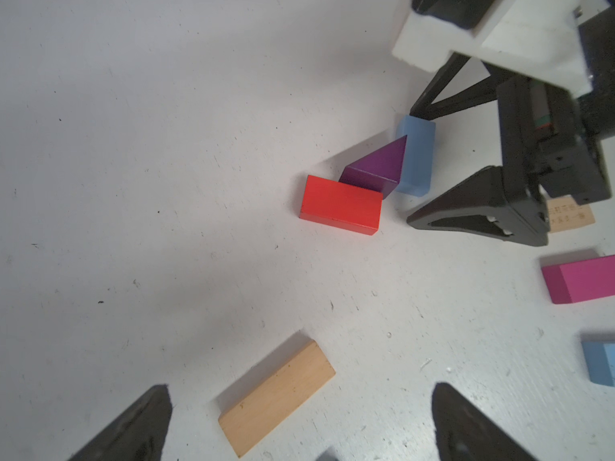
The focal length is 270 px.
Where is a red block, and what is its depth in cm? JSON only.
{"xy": [340, 205], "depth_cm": 20.1}
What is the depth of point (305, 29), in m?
0.261
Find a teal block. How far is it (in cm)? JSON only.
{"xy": [415, 128], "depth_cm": 22.0}
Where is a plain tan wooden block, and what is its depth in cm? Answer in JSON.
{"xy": [248, 421], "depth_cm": 16.6}
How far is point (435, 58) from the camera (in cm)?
12.4
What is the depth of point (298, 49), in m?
0.255
